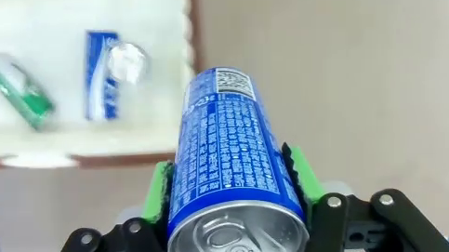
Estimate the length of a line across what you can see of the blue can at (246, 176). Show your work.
Physical size ≈ 4.5 cm
Edge pixels: (173, 176), (290, 176)
Size in pixels = 290 − 173 = 117 px
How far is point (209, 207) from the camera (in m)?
0.098
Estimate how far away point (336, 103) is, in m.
0.599
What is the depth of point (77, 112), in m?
0.499
